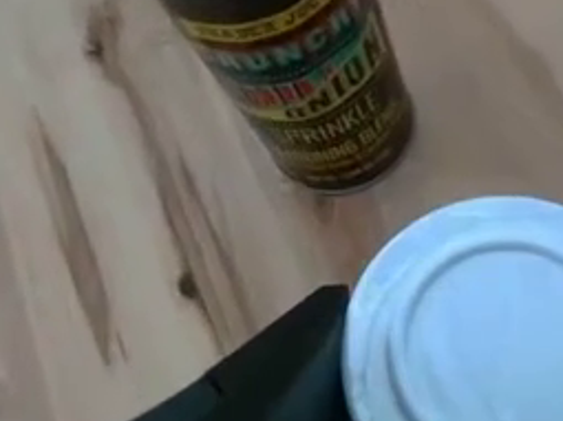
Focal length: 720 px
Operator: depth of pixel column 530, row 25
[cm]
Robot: Its depth is about 23.4 cm.
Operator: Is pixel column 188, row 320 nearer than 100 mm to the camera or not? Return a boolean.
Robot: False
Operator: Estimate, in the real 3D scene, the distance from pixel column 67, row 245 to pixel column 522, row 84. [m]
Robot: approx 0.160 m
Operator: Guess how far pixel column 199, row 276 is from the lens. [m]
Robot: Looks like 0.237 m.
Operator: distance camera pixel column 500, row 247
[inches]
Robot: Looks like 3.7 in.
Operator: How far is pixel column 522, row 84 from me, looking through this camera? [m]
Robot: I'd estimate 0.227 m.
